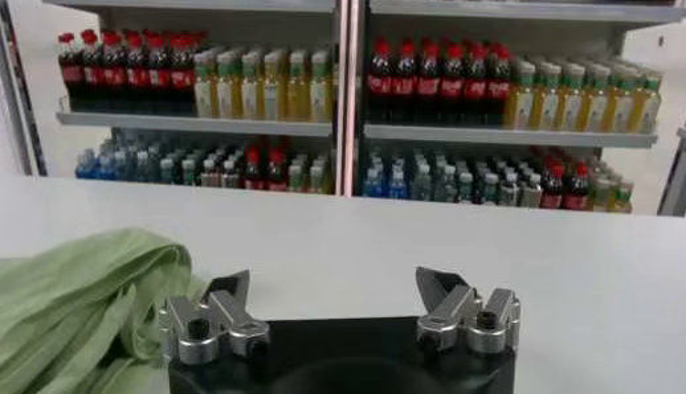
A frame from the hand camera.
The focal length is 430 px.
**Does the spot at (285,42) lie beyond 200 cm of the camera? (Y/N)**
N

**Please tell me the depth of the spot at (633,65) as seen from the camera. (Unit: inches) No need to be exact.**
about 52 in

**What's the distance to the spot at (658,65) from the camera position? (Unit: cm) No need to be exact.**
about 133 cm

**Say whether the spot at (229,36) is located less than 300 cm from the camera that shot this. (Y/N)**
Y

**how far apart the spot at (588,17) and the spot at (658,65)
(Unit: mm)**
about 313 mm

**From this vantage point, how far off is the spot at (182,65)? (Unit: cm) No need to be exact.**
about 134 cm

